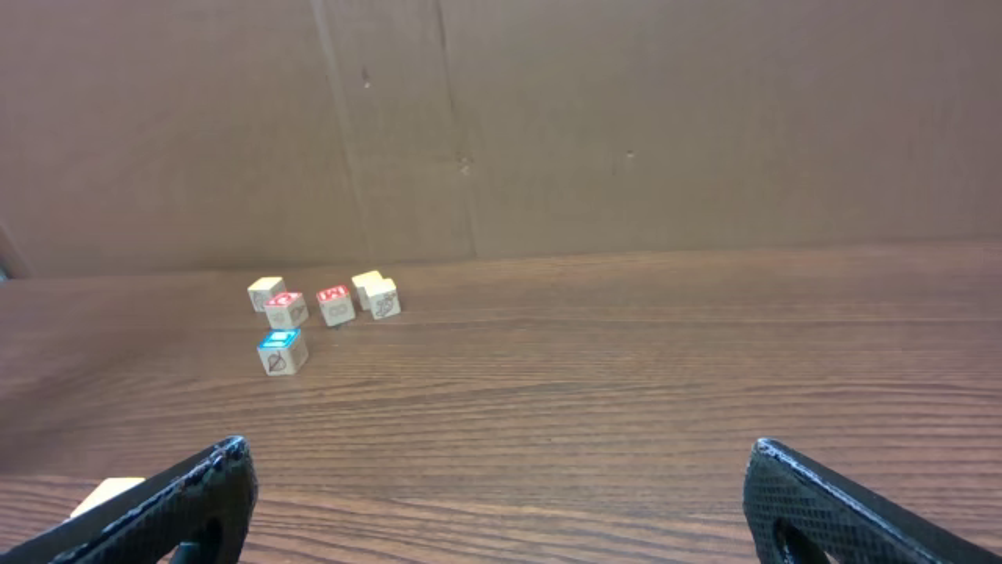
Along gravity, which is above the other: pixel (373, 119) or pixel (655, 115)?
pixel (373, 119)
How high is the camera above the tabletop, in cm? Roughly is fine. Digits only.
26
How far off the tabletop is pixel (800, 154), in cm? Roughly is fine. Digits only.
10
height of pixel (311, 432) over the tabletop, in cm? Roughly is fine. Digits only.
0
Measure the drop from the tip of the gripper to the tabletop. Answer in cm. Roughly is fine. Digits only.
18
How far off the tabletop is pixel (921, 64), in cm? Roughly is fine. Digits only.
18
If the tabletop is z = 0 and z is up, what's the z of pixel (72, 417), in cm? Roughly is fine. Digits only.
0
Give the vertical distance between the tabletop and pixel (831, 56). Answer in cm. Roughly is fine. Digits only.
20
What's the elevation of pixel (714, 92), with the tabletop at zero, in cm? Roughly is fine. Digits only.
18
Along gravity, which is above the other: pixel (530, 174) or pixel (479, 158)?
pixel (479, 158)
